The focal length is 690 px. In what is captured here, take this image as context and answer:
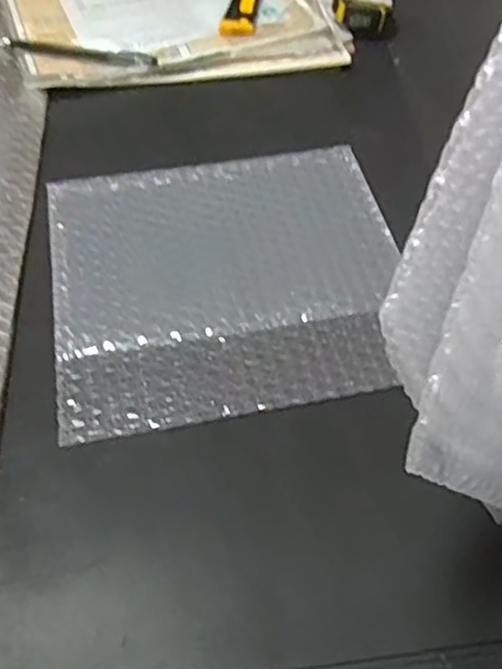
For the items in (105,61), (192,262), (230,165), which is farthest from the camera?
(105,61)

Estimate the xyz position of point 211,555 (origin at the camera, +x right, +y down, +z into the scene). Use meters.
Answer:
(-0.022, 0.122, 0.385)

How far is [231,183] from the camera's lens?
1.804 feet

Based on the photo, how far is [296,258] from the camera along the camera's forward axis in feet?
1.66

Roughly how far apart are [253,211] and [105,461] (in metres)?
0.23

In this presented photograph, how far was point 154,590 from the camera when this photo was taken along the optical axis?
369mm

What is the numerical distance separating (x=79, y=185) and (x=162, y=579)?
31.8cm

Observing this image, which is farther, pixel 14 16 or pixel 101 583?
pixel 14 16

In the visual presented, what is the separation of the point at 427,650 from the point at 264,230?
0.992ft

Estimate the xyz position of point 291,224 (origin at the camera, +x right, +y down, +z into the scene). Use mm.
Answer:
(31, -85, 525)

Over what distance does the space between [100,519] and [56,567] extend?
0.109 ft

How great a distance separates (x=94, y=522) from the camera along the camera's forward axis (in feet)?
1.27

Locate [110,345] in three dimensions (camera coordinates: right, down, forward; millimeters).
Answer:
(-93, 7, 455)

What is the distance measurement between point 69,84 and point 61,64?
0.98 inches

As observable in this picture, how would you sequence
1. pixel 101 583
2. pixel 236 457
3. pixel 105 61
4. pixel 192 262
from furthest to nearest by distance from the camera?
pixel 105 61 → pixel 192 262 → pixel 236 457 → pixel 101 583

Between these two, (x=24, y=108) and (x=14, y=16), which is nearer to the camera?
(x=24, y=108)

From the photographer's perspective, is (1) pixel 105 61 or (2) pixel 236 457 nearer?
(2) pixel 236 457

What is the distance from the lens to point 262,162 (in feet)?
1.85

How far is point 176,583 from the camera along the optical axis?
373 mm

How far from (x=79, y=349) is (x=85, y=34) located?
1.225 ft

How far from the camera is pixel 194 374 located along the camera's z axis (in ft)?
1.46

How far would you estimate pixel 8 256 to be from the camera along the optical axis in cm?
49.5

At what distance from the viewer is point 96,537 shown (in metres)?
0.38
